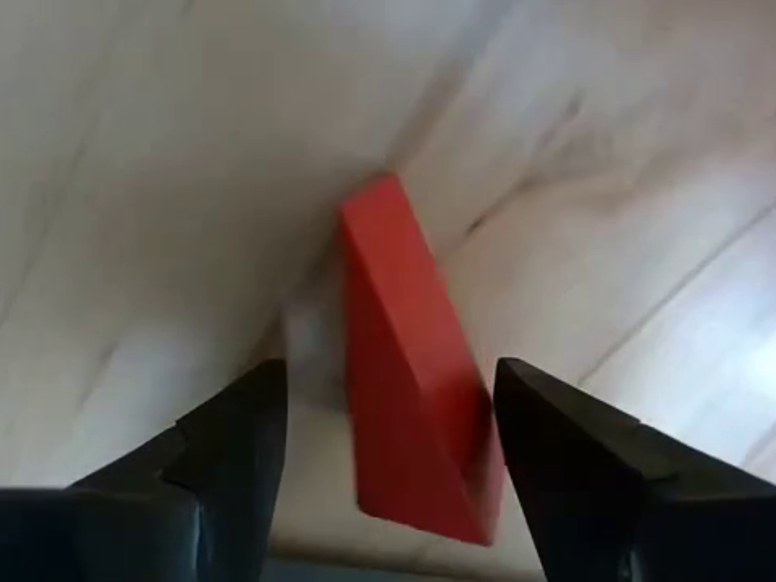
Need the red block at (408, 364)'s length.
71 millimeters.

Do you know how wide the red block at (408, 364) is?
26 millimeters.

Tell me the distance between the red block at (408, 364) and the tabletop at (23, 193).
78 millimeters.

